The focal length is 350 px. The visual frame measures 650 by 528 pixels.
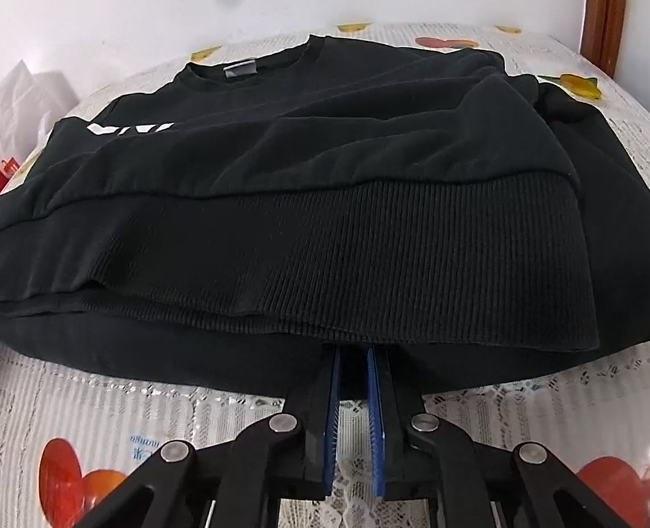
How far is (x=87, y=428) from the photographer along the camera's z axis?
121mm

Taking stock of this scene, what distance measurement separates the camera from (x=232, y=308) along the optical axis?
10.3 cm

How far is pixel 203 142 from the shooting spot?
14.3 cm

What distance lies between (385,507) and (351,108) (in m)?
0.178

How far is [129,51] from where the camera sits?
0.475 meters

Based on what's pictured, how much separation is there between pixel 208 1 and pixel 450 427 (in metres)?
0.630

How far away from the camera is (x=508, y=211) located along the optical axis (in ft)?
0.321

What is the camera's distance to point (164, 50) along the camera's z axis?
1.597 feet

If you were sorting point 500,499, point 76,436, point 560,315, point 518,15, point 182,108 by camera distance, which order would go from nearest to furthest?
point 500,499
point 560,315
point 76,436
point 182,108
point 518,15

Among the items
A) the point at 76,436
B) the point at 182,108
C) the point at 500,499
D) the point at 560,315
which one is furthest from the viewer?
the point at 182,108

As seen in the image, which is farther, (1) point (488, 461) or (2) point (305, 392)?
(2) point (305, 392)

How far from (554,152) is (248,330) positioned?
11.9cm

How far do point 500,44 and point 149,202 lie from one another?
455 millimetres

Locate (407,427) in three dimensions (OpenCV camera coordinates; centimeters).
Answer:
(1.9, 3.8, 7.4)

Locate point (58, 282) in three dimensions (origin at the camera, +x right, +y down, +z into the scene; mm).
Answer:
(-118, 8, 121)

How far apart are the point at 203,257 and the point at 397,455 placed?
88 mm

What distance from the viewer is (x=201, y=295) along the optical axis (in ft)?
0.354

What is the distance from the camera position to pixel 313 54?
0.318 m

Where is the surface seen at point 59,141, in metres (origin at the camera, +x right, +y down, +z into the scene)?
(-0.291, -0.131, 0.281)

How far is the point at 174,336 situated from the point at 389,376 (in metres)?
0.079

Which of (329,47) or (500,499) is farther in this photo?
(329,47)

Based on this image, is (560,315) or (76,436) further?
(76,436)

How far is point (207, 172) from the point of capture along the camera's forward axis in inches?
5.41
